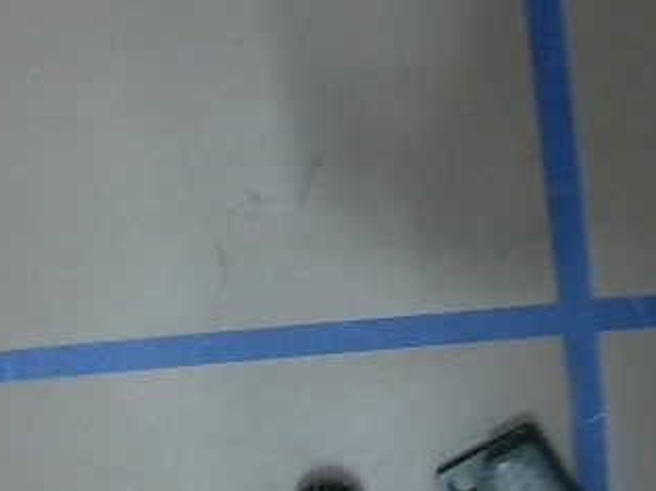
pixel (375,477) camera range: 29.5 centimeters
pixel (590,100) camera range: 26.5 centimeters
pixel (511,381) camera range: 28.5 centimeters
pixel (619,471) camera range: 28.9 centimeters
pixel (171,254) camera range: 28.4 centimeters
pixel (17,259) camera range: 28.8 centimeters
